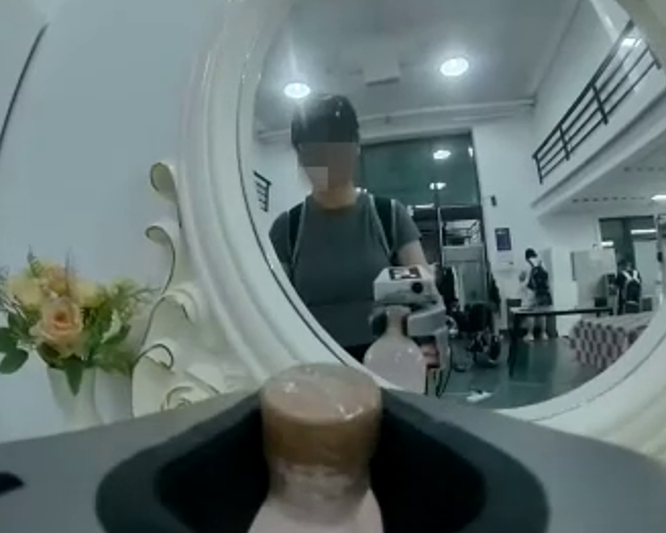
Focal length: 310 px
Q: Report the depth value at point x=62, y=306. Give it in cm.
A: 22.6 cm.
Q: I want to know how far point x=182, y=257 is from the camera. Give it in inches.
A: Roughly 10.0 in.
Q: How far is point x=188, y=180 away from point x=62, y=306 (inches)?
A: Approximately 6.6 in.
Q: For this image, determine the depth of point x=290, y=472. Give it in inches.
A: Depth: 3.6 in.
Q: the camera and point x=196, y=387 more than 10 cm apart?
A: Yes.
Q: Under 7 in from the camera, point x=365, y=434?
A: Yes.
